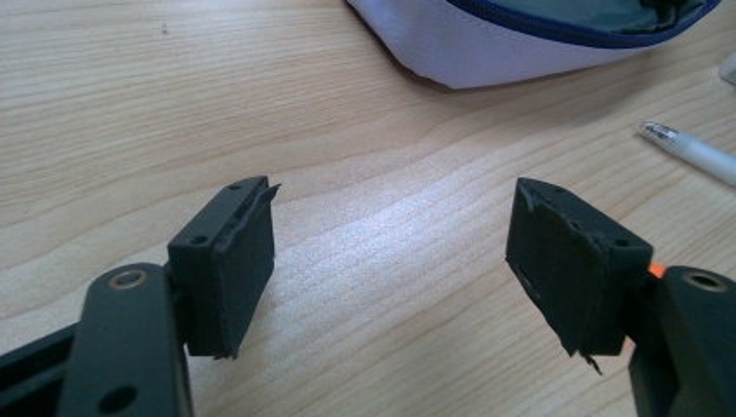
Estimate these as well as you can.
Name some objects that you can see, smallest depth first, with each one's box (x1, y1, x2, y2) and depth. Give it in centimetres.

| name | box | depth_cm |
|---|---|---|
| lavender zippered pouch | [347, 0, 720, 89] | 15.1 |
| white pen | [639, 122, 736, 186] | 19.0 |

